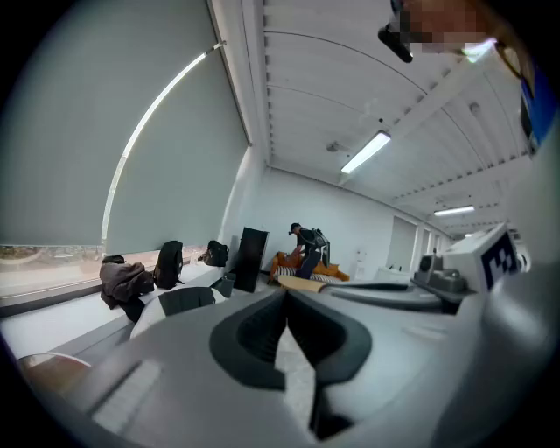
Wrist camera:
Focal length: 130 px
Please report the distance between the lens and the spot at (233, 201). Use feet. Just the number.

7.3

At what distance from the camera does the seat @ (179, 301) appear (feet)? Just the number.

2.4

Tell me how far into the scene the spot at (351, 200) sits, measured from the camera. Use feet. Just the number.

11.3

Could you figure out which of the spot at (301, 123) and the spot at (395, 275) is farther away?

spot at (395, 275)

